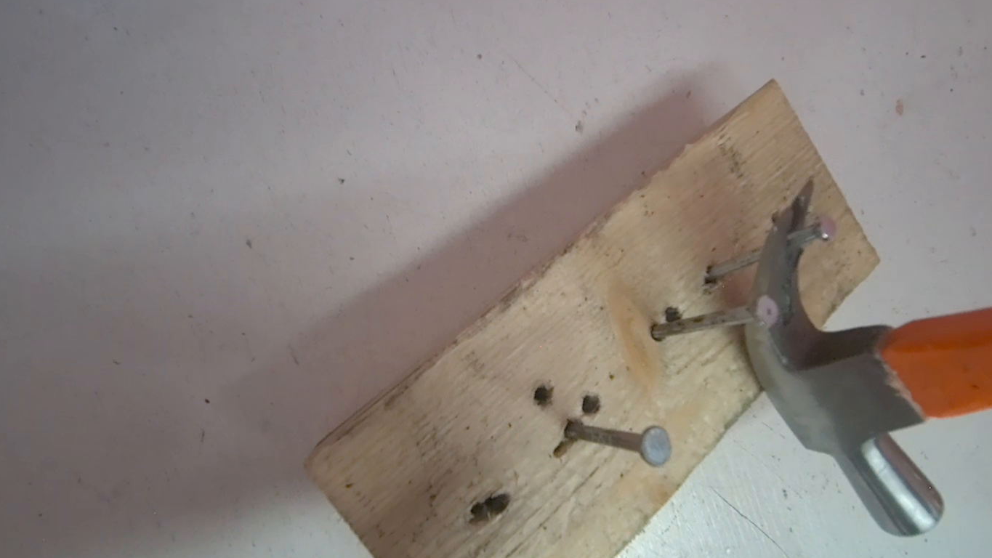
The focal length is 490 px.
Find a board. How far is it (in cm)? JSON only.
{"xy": [492, 517], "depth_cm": 13.8}
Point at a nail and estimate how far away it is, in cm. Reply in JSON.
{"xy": [652, 445], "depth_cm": 10.8}
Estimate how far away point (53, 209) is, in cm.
14.4
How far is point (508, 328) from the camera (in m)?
0.14
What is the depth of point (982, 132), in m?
0.27
